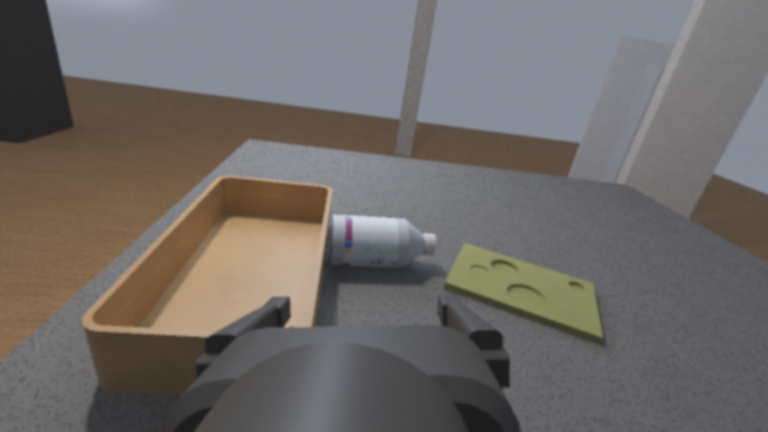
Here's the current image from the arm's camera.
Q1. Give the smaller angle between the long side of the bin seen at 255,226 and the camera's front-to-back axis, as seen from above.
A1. Approximately 8 deg

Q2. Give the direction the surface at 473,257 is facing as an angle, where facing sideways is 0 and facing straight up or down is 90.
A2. Approximately 90 deg

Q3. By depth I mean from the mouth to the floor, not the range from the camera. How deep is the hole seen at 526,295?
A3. Approximately 0.5cm

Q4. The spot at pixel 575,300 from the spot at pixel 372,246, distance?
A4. Approximately 27.5cm

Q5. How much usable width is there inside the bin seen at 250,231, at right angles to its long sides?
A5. Approximately 15.9cm

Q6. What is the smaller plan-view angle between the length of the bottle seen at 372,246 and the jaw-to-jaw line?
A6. Approximately 8 deg

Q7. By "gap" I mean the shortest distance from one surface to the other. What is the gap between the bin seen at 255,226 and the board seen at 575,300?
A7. Approximately 15.9cm

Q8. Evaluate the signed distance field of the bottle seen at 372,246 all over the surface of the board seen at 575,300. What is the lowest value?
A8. Approximately 3.2cm

